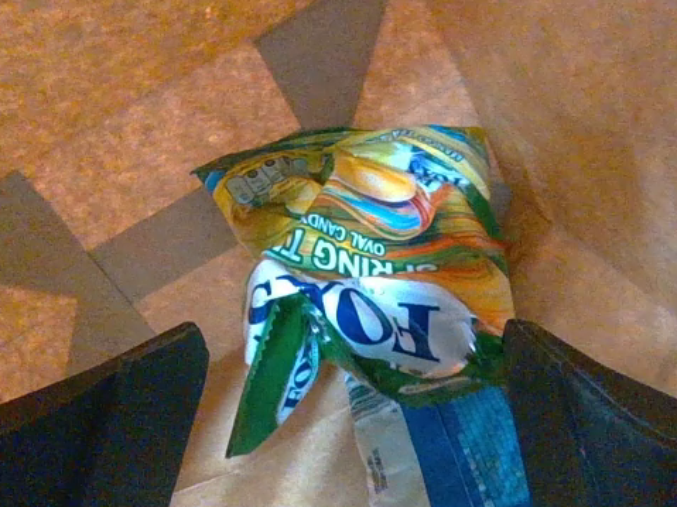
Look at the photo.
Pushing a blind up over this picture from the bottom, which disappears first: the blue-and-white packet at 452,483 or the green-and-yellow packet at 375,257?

The blue-and-white packet.

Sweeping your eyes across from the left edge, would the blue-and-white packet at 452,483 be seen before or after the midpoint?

After.

